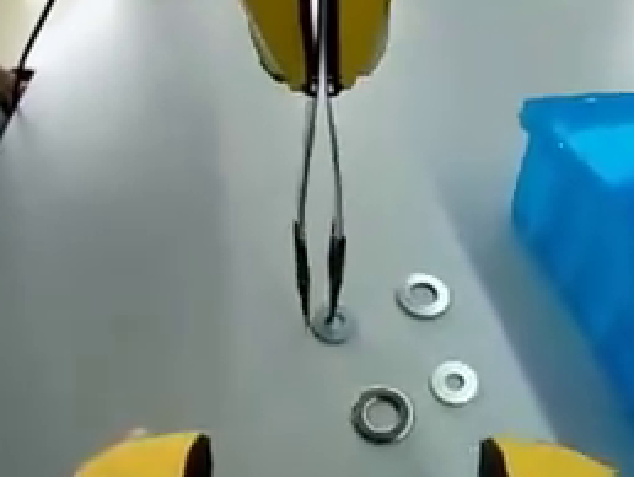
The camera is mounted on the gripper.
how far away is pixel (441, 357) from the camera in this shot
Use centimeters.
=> 17.0 cm.
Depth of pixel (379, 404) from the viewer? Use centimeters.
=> 15.8 cm.
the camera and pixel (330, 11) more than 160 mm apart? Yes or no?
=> No.
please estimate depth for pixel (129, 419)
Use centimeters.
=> 15.4 cm.
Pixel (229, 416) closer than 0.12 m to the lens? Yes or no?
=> No.
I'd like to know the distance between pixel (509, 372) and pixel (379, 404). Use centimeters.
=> 4.6 cm.
